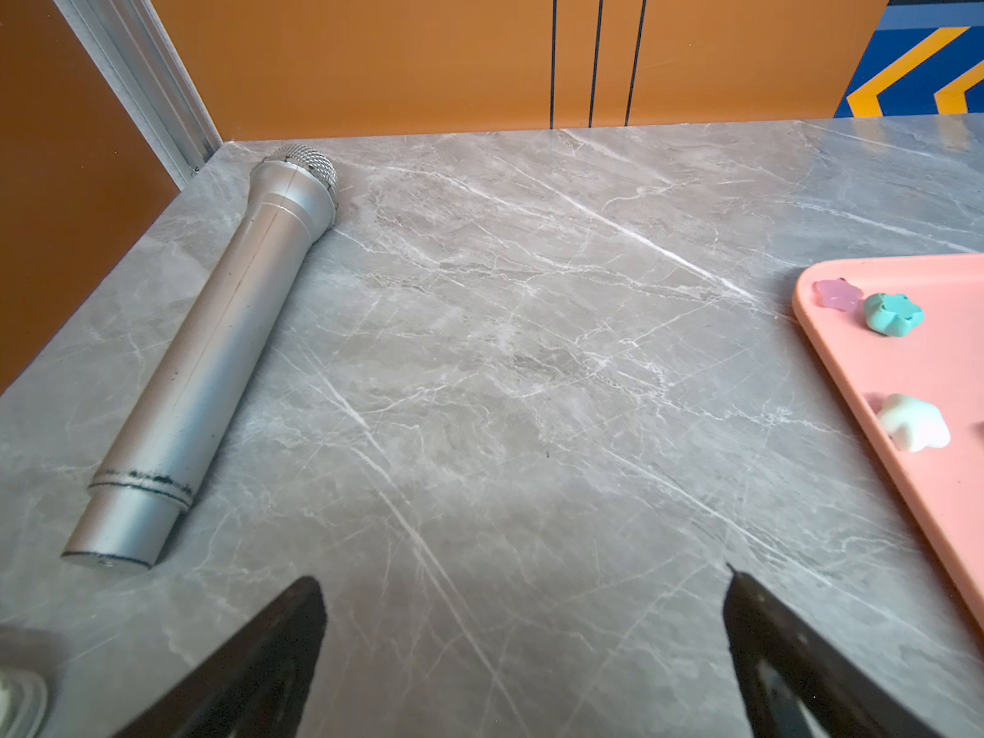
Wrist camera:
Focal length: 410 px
[request] how much do we shift the wrist sideways to center the fingers on the silver microphone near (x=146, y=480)
[reply] Something like 13.5 cm left.
[request] If the end effector travels 4 cm straight along where it's pointed, does it stop short of the silver microphone? (yes/no)
[reply] yes
